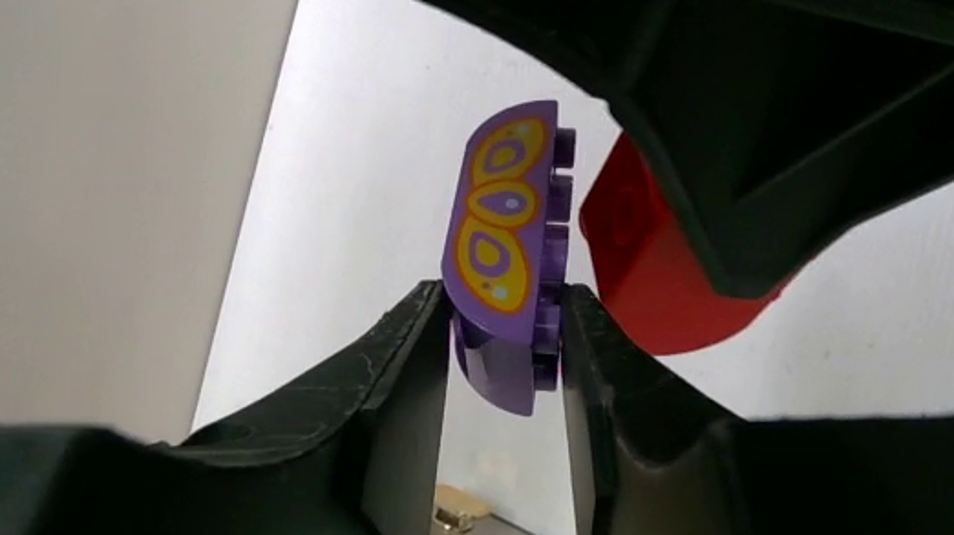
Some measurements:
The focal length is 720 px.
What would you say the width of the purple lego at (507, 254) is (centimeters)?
Just about 2.4 centimeters.
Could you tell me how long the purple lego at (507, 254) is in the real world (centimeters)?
Probably 6.3 centimeters.
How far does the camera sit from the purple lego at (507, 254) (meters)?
0.135 meters.
